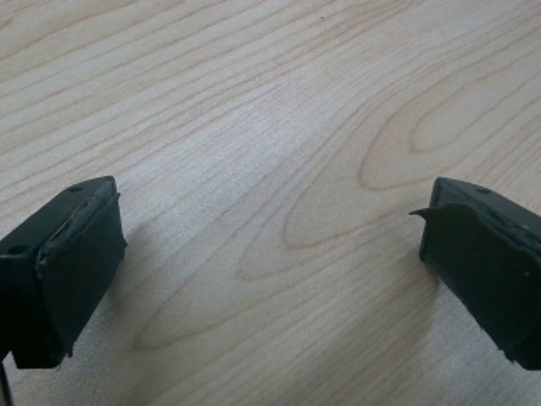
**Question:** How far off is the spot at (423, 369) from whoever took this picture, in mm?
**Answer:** Roughly 92 mm from the viewpoint.

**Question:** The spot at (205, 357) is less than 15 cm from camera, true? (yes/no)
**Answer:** yes

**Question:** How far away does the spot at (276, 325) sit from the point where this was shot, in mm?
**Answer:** I'd estimate 94 mm.

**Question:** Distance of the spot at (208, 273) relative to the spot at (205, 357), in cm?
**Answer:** Close to 2.1 cm.

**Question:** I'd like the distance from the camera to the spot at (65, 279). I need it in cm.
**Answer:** Maybe 6.4 cm.

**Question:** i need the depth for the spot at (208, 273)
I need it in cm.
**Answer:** It's about 9.8 cm away.

